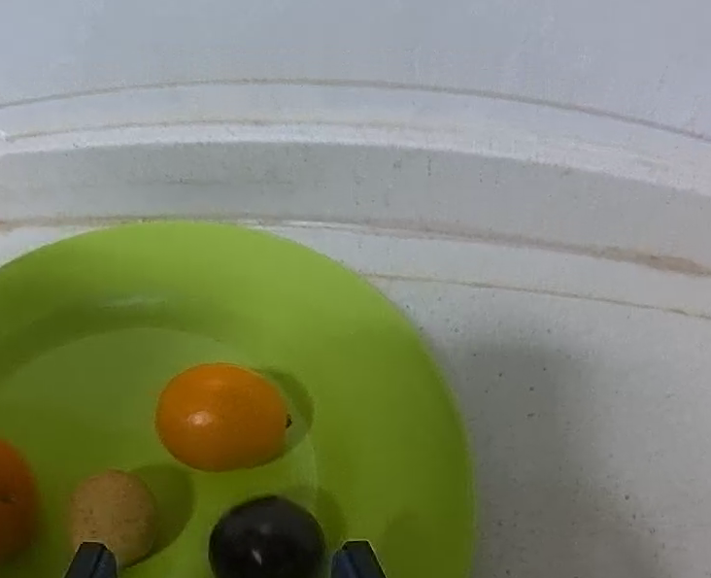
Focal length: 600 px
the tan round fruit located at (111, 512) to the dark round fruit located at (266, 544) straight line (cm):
4.3
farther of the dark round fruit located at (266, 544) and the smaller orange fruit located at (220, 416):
smaller orange fruit
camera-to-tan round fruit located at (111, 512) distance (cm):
14.0
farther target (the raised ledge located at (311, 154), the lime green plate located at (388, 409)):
raised ledge
